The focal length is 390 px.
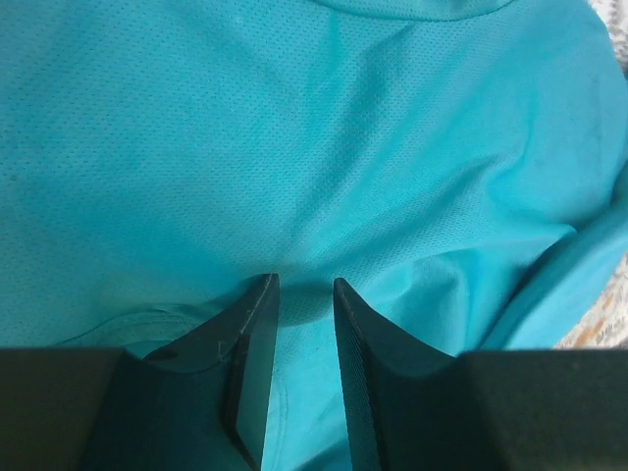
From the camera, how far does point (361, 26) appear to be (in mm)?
136

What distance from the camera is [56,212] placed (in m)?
0.11

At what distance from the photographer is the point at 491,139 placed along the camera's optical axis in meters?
0.18

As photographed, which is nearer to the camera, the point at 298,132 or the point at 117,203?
the point at 117,203

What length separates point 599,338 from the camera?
1.572ft

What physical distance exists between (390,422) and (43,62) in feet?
0.37

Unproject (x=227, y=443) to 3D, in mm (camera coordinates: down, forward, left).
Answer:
(36, 67, 14)

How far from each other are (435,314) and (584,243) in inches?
4.34

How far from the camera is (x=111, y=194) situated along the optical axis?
115 millimetres

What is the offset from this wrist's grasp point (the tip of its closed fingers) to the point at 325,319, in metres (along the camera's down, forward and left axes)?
(0.017, 0.020, -0.010)

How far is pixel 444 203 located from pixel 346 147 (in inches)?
2.46

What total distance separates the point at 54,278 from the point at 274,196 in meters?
0.07

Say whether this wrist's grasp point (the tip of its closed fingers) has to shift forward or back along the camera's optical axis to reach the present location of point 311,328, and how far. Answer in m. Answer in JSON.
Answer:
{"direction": "forward", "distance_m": 0.019}

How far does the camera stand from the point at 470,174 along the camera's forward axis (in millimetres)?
186

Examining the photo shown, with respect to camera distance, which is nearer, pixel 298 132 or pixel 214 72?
pixel 214 72

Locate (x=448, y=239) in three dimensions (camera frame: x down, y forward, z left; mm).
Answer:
(0, 185, -69)

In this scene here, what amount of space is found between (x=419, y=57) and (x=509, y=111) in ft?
0.22

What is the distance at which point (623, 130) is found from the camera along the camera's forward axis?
9.03 inches

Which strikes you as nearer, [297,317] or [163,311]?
[163,311]

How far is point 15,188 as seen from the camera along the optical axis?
0.10 meters

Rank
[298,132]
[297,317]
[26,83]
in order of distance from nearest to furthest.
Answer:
[26,83], [298,132], [297,317]

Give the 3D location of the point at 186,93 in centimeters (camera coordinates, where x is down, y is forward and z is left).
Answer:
(-4.3, 11.5, 3.6)

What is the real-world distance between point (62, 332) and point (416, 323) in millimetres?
160

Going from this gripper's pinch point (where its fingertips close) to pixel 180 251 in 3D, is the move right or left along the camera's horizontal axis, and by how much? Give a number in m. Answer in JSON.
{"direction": "left", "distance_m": 0.042}

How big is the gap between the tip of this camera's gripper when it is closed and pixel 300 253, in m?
0.01

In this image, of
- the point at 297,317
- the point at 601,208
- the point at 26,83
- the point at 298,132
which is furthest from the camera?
the point at 601,208

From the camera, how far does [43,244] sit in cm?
11.2
